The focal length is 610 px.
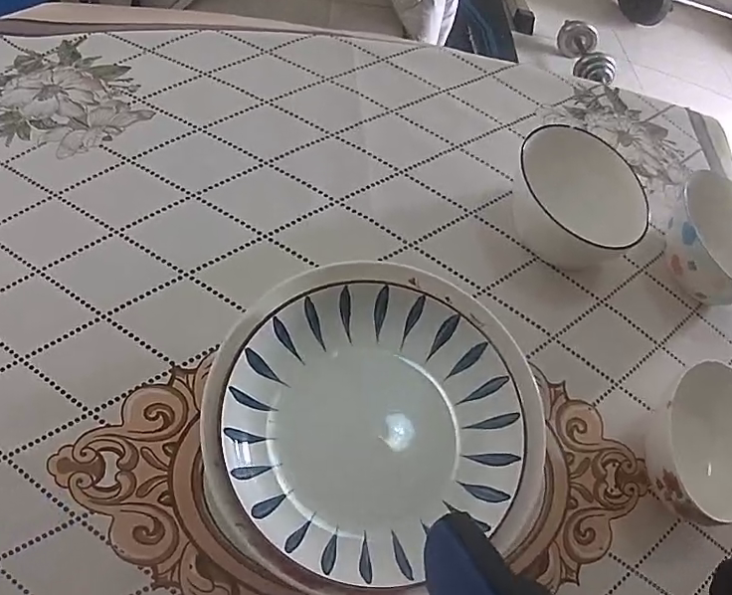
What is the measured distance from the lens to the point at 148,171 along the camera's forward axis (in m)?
0.44

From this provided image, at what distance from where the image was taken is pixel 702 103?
1.93 meters

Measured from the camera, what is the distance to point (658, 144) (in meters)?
0.58

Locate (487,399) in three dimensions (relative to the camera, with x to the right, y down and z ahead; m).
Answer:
(0.078, 0.061, 0.374)

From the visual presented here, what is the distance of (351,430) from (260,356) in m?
0.07

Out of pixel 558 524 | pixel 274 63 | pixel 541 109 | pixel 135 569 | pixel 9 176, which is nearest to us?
pixel 135 569

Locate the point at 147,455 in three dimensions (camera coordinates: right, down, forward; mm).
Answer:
(-131, 96, 344)

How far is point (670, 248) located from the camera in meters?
0.48

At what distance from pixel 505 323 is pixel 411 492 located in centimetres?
15.1

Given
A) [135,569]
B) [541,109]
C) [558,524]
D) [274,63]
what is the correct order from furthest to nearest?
[541,109]
[274,63]
[558,524]
[135,569]

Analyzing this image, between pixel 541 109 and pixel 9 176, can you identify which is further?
pixel 541 109

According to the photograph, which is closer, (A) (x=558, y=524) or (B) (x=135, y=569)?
(B) (x=135, y=569)

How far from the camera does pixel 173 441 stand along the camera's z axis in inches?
13.86

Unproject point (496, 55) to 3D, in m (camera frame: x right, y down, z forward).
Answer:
(0.381, -0.644, 1.540)

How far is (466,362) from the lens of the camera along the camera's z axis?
0.38m

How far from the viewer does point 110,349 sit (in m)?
0.37

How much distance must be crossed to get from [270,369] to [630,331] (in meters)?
0.29

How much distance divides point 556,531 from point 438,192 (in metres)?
0.27

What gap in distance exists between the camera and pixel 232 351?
337 millimetres

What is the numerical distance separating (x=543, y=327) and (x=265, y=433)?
0.23 meters

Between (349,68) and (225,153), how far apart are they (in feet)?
0.51

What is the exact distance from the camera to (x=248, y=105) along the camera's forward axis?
1.600 feet

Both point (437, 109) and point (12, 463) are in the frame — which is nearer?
point (12, 463)
